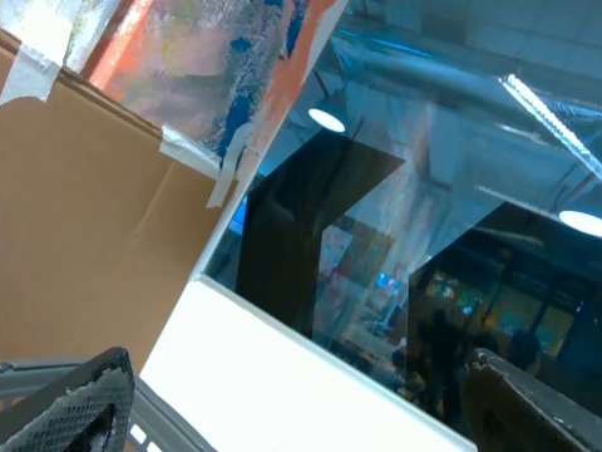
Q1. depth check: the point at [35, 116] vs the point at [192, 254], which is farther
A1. point at [192, 254]

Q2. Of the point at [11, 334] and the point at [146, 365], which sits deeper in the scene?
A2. point at [146, 365]

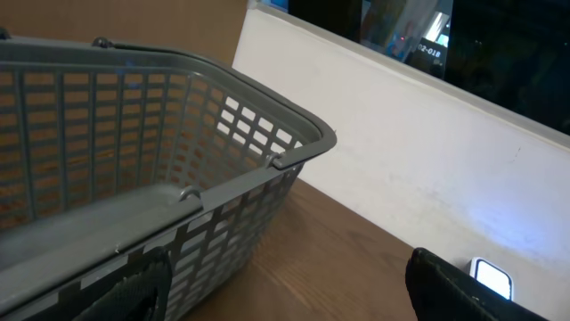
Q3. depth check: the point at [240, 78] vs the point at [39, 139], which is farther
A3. point at [240, 78]

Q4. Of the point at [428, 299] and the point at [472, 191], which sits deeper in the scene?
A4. point at [472, 191]

